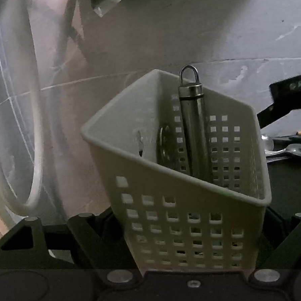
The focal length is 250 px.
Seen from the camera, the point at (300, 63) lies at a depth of 0.332 m.
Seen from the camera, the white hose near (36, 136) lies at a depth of 0.412 m.
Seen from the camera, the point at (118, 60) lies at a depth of 0.378 m.
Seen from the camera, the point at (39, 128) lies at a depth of 0.410 m.
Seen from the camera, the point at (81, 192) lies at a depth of 0.529 m.
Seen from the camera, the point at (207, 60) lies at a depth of 0.358 m.
